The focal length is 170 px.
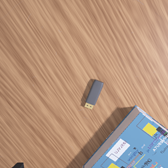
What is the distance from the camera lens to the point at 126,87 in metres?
0.290

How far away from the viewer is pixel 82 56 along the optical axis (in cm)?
28.2

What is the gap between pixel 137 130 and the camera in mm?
270

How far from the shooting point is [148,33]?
0.881 ft

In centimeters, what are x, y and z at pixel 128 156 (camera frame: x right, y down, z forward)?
(7.8, 12.5, 28.1)

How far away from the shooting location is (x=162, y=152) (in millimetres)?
277

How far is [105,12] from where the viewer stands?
266 mm

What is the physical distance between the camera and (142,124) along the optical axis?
267 mm

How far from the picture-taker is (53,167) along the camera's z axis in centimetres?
33.2
